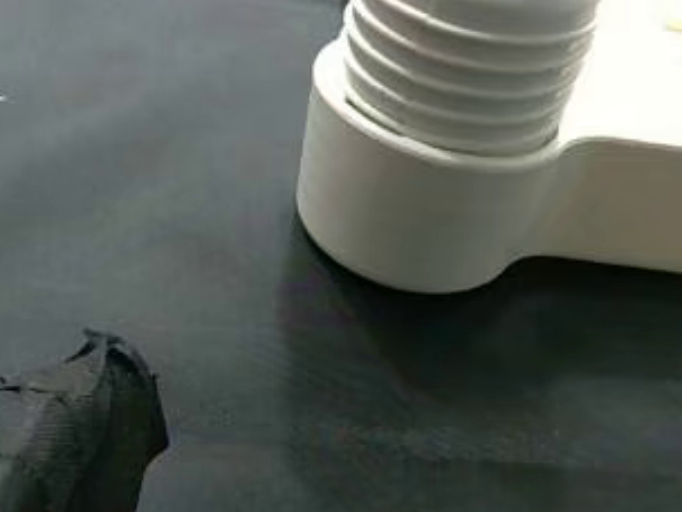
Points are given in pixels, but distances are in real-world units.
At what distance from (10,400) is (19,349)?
0.081 metres

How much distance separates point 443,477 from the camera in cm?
15.3

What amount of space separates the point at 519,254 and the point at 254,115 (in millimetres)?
78

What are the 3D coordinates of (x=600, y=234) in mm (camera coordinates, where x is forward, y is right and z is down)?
(195, 56, -5)

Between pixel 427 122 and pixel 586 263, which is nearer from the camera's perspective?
pixel 427 122

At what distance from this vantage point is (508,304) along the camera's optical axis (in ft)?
0.632

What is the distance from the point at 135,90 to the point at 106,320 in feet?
0.277

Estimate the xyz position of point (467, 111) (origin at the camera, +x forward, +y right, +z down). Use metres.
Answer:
(0.155, 0.022, -0.024)

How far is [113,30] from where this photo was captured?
255 millimetres

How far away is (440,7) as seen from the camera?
0.147m

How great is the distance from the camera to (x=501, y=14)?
0.144 m

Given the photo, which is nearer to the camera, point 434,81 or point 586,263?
point 434,81

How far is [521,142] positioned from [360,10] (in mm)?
36

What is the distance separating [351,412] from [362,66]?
0.061 meters

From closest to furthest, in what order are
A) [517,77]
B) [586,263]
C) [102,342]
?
[102,342]
[517,77]
[586,263]

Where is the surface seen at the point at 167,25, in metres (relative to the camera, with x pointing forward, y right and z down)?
(0.263, -0.049, -0.065)

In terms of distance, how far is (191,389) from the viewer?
157mm

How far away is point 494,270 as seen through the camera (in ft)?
0.608

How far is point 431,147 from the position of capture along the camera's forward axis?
16.1 centimetres

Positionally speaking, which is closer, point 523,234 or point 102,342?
point 102,342

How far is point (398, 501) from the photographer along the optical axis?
0.148 m

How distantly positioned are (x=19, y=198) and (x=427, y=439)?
0.097 metres

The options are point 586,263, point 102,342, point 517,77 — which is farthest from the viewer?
point 586,263
